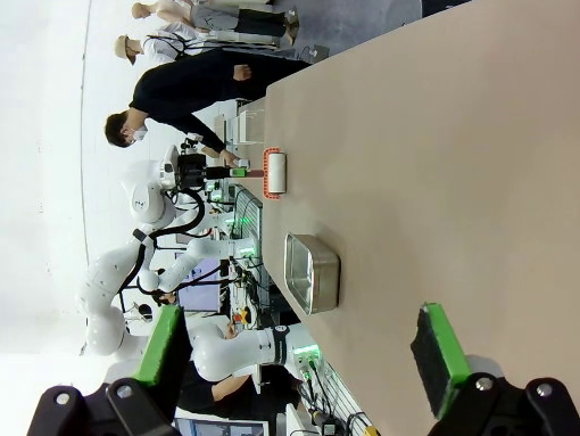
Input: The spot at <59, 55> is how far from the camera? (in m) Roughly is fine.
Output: 4.2 meters
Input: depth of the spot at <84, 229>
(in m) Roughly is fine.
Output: 4.7 meters
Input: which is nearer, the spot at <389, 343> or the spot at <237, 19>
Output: the spot at <389, 343>
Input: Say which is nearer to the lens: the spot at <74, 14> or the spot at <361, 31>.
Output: the spot at <361, 31>
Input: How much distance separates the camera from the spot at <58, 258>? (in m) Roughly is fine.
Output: 4.6 meters
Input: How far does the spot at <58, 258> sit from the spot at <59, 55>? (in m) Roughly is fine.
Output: 2.5 meters
